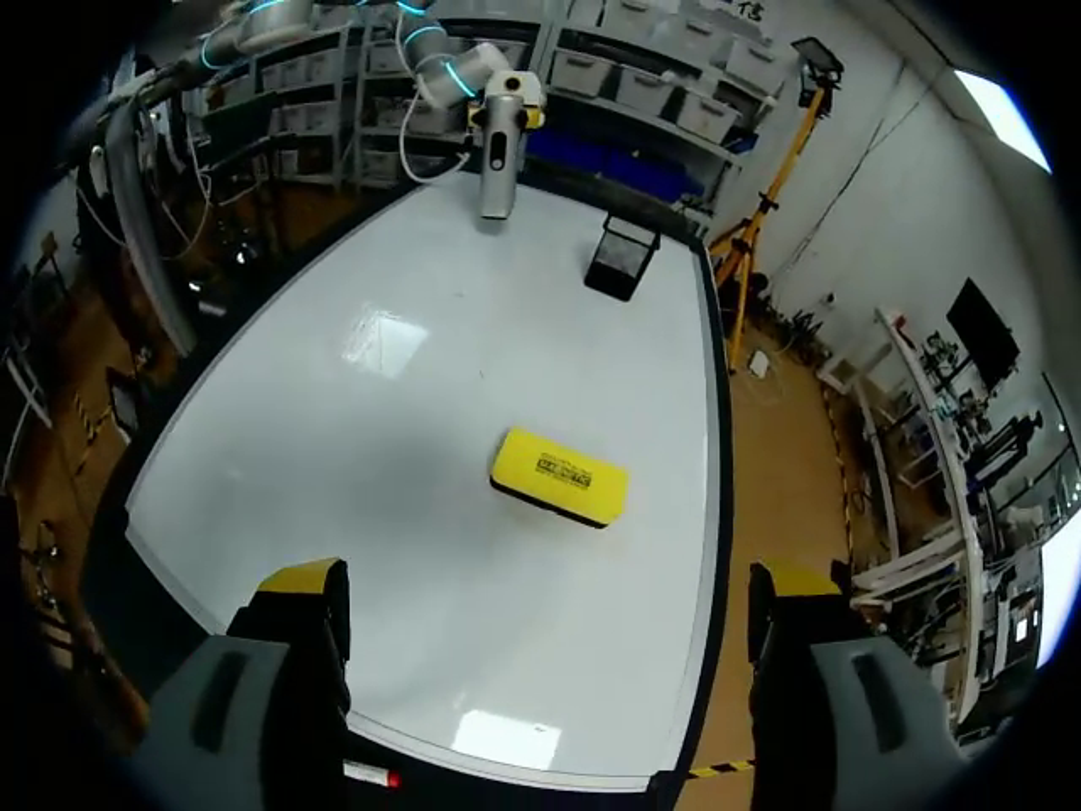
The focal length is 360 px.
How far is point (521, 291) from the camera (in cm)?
44.3
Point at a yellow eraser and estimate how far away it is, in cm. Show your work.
Location: (553, 477)
Opposite edges: (497, 455), (623, 503)
Size in the image = √((623 - 497)² + (503 - 455)²) = 135 px
Physical size ≈ 11.1 cm
Depth = focal length · physical size / size in the image = 360 · 11.1 / 135 = 29.6 cm
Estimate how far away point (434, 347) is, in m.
0.36
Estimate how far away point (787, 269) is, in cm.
199.8
